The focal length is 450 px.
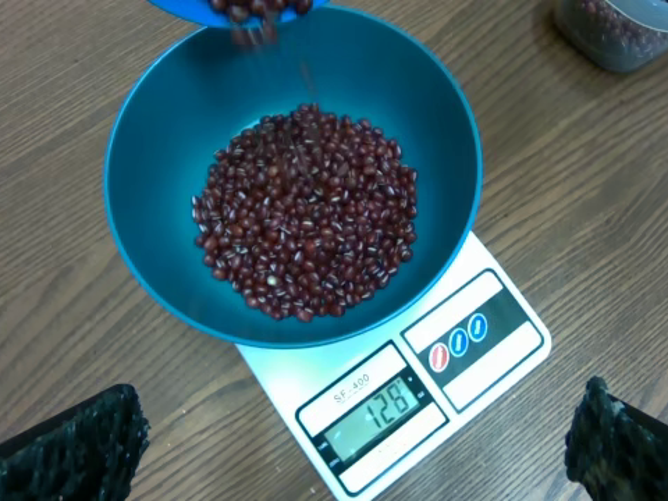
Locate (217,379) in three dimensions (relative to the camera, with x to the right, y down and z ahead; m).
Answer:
(-0.070, 0.078, 0.278)

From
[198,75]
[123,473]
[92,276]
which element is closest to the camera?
[123,473]

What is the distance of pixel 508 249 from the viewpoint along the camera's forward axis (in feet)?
0.953

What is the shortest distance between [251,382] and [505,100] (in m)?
0.262

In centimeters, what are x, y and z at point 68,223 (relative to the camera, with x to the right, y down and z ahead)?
(-17.7, -1.8, 31.3)

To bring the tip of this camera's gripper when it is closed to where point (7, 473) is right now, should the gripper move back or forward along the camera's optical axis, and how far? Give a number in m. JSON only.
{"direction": "back", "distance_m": 0.031}

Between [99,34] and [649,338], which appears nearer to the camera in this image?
[649,338]

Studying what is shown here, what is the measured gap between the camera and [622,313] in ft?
0.899

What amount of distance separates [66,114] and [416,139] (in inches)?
10.17

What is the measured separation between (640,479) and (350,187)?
0.195m

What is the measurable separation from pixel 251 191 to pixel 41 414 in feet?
0.604

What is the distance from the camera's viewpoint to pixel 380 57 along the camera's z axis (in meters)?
0.236

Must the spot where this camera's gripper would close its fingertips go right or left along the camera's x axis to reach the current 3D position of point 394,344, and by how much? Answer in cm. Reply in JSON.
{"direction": "right", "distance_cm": 2.9}

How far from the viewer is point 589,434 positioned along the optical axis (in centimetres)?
8.7

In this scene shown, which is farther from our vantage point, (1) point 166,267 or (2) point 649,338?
(2) point 649,338

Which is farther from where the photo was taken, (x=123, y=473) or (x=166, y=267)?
(x=166, y=267)

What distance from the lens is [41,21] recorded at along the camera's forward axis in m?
0.365

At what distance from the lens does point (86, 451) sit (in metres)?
0.080

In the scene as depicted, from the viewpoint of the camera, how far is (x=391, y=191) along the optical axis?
248 mm

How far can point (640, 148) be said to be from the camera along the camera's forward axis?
305 mm

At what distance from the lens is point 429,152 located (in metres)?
0.244

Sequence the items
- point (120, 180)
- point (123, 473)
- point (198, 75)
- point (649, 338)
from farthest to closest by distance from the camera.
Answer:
point (649, 338)
point (198, 75)
point (120, 180)
point (123, 473)

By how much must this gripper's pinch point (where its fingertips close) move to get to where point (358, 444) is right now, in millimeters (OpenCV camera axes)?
(8, 73, 152)

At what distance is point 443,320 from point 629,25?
0.713 feet

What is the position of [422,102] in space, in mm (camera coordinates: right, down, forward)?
(47, -78, 235)

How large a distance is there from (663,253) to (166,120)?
0.314 m

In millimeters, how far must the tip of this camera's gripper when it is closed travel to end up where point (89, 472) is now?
51
